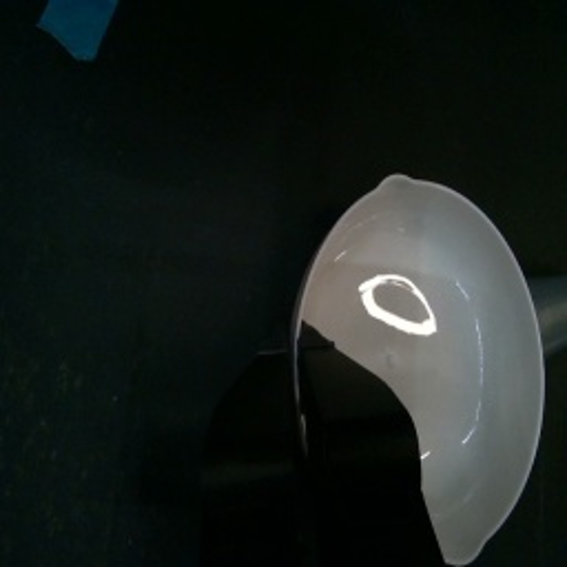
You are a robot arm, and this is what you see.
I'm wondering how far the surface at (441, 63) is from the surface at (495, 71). 3.4 cm
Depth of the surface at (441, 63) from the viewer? 17.7 cm
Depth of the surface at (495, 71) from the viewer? 18.5 cm
